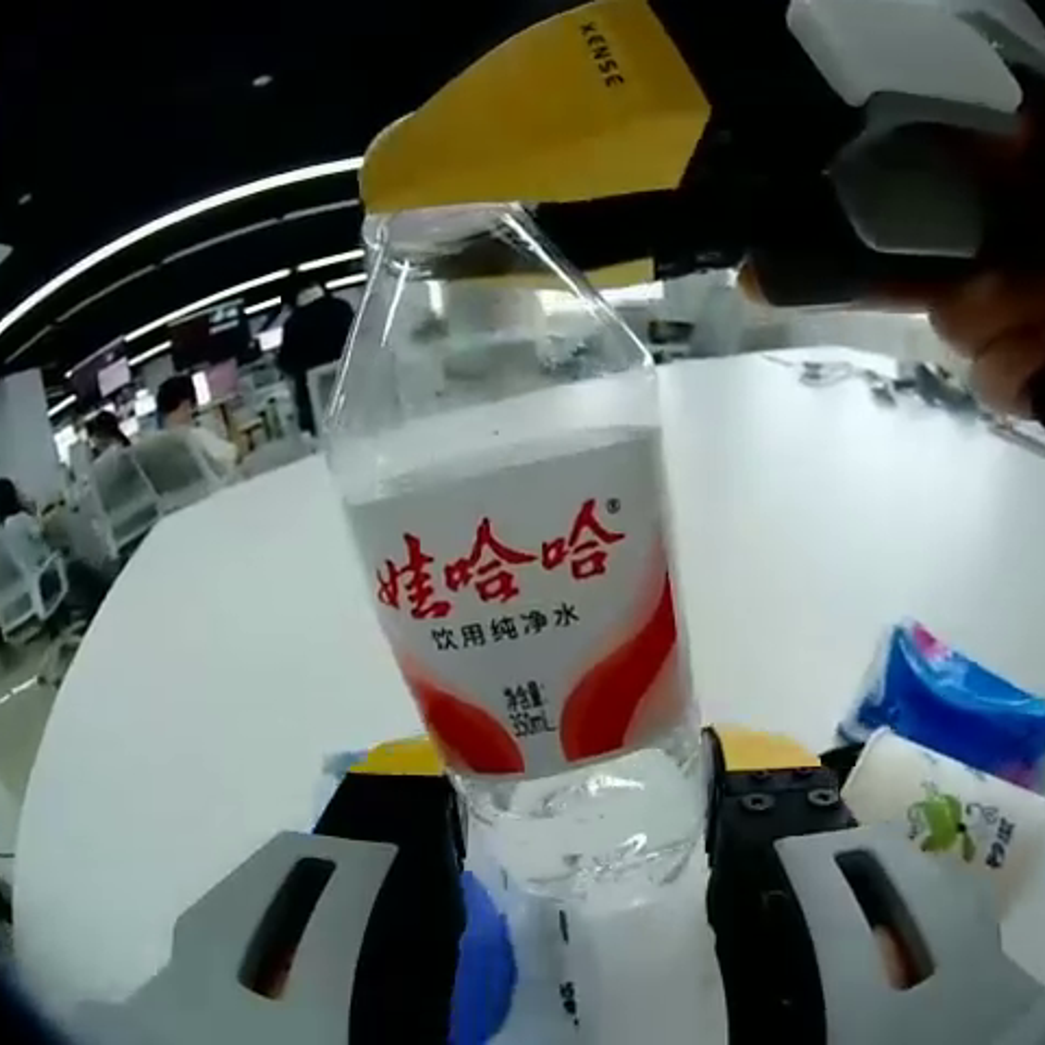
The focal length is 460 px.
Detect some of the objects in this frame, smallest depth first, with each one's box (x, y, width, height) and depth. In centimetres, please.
office chair: [239, 429, 75, 50]; 201.6 cm
computer monitor: [170, 300, 89, 72]; 216.7 cm
computer monitor: [205, 359, 34, 42]; 234.1 cm

